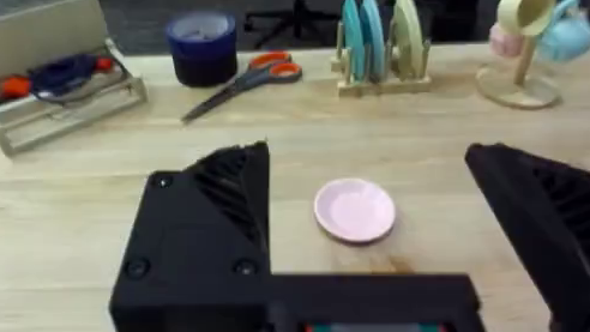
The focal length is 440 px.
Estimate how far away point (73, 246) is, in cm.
42.3
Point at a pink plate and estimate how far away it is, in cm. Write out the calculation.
Position in the image: (354, 210)
Edge pixels: (314, 210), (393, 210)
Apparent span = 393 - 314 = 79 px
True span ≈ 7.8 cm
Depth = focal length · true span / apparent span = 440 · 7.8 / 79 = 43.4 cm
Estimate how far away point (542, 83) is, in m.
0.595
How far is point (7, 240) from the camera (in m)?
0.430
